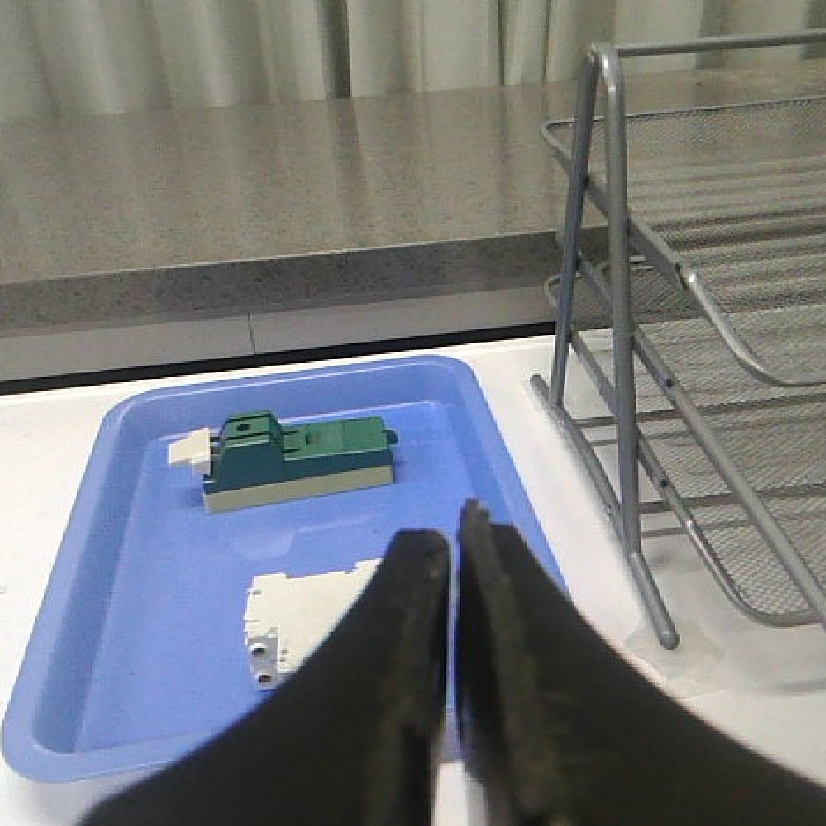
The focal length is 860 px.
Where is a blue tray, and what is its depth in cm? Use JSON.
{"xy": [136, 664], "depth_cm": 44.0}
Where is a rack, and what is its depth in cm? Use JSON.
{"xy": [805, 280], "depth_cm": 48.8}
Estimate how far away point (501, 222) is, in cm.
71.9
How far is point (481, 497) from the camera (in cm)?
53.7
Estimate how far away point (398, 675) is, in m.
0.081
